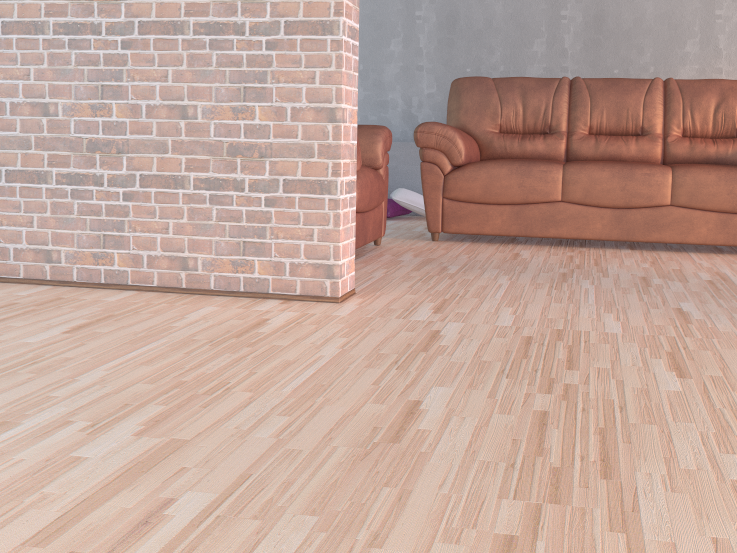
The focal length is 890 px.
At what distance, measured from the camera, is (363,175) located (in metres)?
4.08

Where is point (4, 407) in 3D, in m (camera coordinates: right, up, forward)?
(-0.73, -0.26, 1.84)

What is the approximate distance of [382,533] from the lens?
1.28m

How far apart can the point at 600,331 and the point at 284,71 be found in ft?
4.36

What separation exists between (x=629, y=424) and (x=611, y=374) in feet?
1.27

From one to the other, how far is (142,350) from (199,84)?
109cm

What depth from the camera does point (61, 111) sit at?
10.4ft

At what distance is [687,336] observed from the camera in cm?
257

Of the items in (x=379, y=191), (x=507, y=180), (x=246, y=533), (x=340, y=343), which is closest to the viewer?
(x=246, y=533)

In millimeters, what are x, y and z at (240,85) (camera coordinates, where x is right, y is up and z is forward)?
(-431, 645, 2989)

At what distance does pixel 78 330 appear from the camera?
2.55 metres

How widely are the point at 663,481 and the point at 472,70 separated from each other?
524cm

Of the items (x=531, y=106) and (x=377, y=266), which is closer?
(x=377, y=266)

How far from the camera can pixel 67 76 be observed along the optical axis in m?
3.14

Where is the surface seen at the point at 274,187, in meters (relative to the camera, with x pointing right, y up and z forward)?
(-0.32, 0.30, 3.01)

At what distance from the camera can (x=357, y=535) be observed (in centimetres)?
127

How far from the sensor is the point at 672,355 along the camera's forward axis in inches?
92.1

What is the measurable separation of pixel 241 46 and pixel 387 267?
4.13ft

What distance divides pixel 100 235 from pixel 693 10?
4.53 m

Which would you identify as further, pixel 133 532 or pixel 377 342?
pixel 377 342

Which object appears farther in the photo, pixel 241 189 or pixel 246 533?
pixel 241 189

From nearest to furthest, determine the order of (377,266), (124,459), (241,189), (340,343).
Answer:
(124,459), (340,343), (241,189), (377,266)

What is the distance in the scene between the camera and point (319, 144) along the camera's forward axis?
2.95 metres
